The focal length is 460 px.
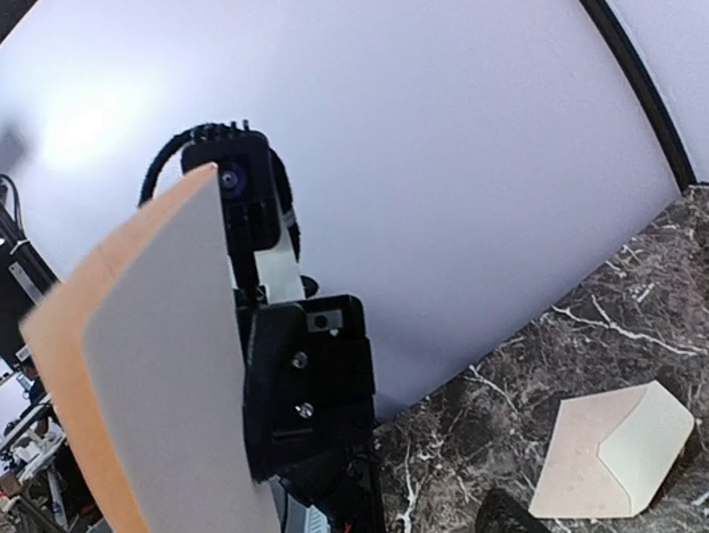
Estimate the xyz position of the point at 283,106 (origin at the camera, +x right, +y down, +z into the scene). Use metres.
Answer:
(-0.100, -0.231, 0.626)

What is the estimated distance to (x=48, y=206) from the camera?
63.3 cm

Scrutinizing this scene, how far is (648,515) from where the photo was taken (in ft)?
0.990

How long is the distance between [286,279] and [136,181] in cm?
55.3

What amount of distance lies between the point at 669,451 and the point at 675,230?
0.401 m

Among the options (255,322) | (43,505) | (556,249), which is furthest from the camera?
(43,505)

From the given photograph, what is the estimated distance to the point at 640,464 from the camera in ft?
1.142

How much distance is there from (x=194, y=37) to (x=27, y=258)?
1.501 ft

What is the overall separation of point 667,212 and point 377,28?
21.55 inches

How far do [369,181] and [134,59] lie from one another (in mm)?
409

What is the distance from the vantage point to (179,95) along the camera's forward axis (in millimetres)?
611

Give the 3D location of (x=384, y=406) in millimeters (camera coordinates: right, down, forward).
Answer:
(53, 237, 753)

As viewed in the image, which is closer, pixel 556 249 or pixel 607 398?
pixel 607 398

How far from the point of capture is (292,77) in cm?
61.7

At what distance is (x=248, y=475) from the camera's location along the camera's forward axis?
0.382ft

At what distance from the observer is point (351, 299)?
20.8 centimetres

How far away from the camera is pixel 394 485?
55.8 cm

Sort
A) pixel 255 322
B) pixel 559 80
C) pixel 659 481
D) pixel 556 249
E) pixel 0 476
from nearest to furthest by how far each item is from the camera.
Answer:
pixel 255 322
pixel 659 481
pixel 559 80
pixel 556 249
pixel 0 476

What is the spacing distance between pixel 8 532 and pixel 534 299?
3021 mm

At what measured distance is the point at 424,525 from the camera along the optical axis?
1.530 ft

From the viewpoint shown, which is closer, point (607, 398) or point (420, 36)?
point (607, 398)

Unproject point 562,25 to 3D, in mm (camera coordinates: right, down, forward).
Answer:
(342, -387, 618)

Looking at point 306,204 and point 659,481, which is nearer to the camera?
point 659,481
